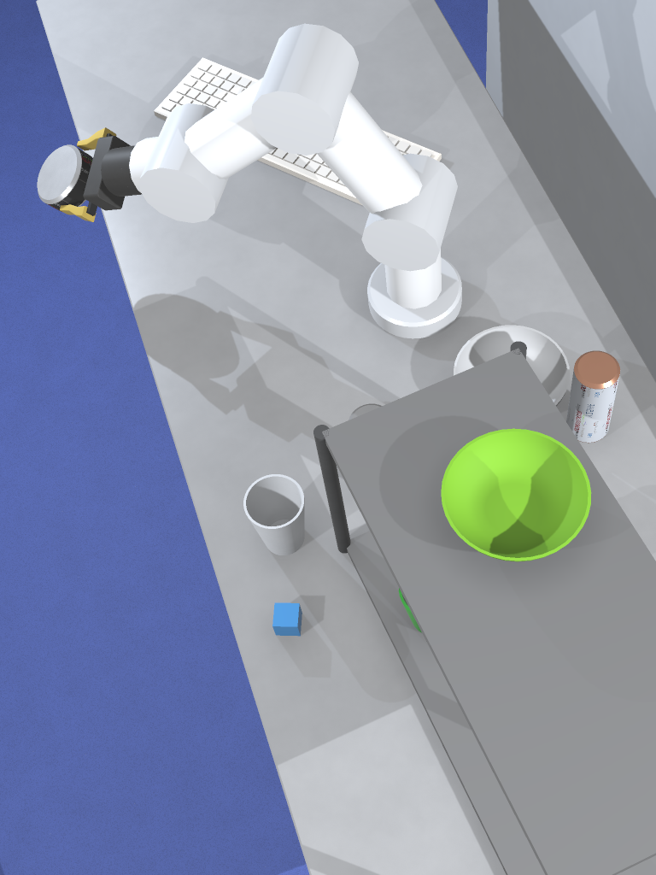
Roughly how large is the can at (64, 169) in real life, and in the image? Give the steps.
True span ≈ 8.7 cm
Edges: (58, 209), (69, 144)
Span in pixels = sqrt((69 - 58)^2 + (209 - 144)^2) = 66 px
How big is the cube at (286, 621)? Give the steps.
True span ≈ 3.7 cm
Edges: (286, 634), (288, 603)
Span in pixels = sqrt((288 - 286)^2 + (634 - 603)^2) = 31 px
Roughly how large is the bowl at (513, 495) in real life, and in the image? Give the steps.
True span ≈ 13.8 cm
Edges: (442, 495), (590, 495)
Span in pixels = 590 - 442 = 148 px
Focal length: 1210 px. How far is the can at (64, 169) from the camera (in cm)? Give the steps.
Distance = focal length * true span / span in pixels = 1210 * 8.7 / 66 = 159.5 cm
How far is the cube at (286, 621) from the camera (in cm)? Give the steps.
Distance = focal length * true span / span in pixels = 1210 * 3.7 / 31 = 144.4 cm
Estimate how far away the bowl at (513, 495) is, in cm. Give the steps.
Distance = focal length * true span / span in pixels = 1210 * 13.8 / 148 = 112.8 cm
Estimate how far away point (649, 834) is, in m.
1.002
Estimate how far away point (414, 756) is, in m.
1.331
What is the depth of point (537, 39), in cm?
216.9
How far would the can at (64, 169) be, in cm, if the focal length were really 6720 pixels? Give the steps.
Distance = focal length * true span / span in pixels = 6720 * 8.7 / 66 = 885.8 cm
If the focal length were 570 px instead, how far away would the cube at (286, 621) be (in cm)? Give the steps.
Distance = focal length * true span / span in pixels = 570 * 3.7 / 31 = 68.0 cm
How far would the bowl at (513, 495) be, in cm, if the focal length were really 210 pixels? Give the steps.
Distance = focal length * true span / span in pixels = 210 * 13.8 / 148 = 19.6 cm
